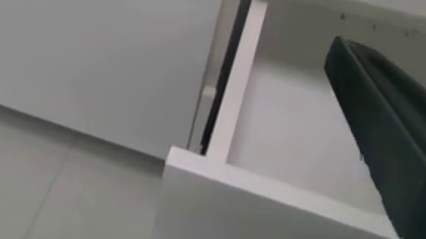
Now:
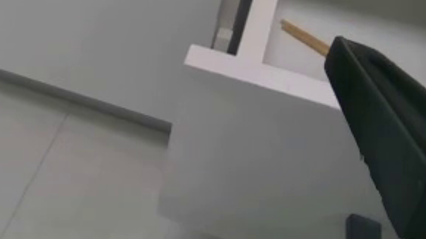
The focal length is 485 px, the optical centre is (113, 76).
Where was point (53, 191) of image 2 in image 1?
[59, 218]
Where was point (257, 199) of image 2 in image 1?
out of view
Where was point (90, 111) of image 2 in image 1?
[91, 143]
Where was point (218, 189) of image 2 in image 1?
out of view
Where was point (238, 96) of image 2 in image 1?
[206, 189]
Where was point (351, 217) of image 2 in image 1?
out of view
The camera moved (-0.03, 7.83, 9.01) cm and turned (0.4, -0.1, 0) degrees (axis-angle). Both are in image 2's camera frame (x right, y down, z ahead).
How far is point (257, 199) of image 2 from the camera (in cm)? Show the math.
In image 1: out of view, so can't triangulate
Depth by eye ≈ 35.7 cm
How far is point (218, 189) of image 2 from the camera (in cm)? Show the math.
In image 1: out of view, so can't triangulate
Depth by eye ≈ 36.5 cm
